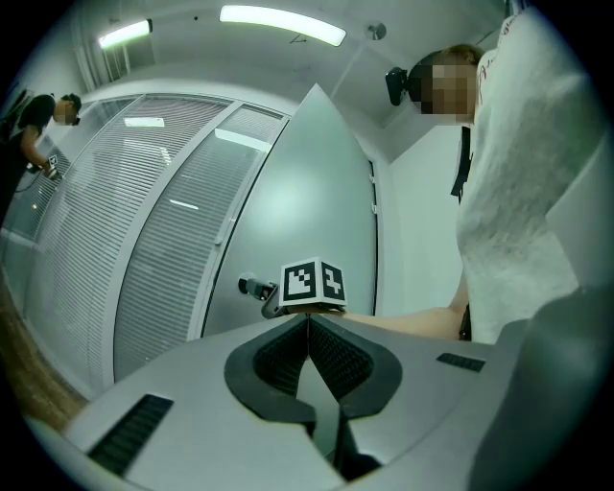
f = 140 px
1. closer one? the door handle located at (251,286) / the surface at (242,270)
door handle located at (251,286)
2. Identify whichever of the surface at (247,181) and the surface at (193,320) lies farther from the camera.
surface at (247,181)
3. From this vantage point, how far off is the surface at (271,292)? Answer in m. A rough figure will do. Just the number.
0.23
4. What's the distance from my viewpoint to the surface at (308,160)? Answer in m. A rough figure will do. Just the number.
0.90
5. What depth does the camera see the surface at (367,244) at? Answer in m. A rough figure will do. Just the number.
0.89
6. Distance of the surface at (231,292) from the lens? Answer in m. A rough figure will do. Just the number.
0.54
